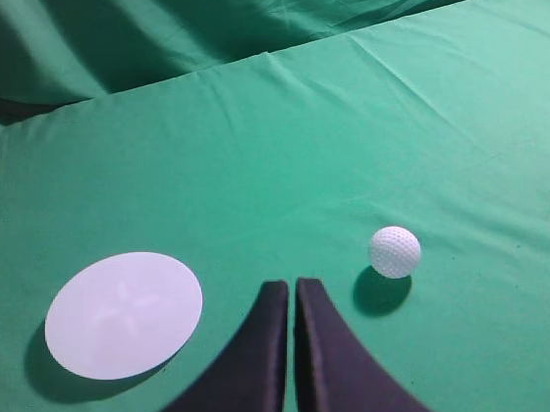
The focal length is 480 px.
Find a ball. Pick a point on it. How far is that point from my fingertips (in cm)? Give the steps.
Where the fingertips would meet: pixel (293, 317), depth ≈ 12.0 cm
Ball: pixel (396, 252), depth ≈ 36.1 cm
Forward = object depth − fingertip depth = 36.1 − 12.0 = 24.1 cm
Right of the fingertips ≈ 8.1 cm
Down from the fingertips ≈ 1.5 cm
Total distance = √(forward² + right² + down²) = √(24.1² + 8.1² + 1.5²) = 25.5 cm
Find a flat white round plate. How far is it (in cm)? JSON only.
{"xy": [124, 313], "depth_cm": 38.7}
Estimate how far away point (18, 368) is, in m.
0.367
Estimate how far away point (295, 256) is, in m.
0.418
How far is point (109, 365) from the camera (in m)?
0.351
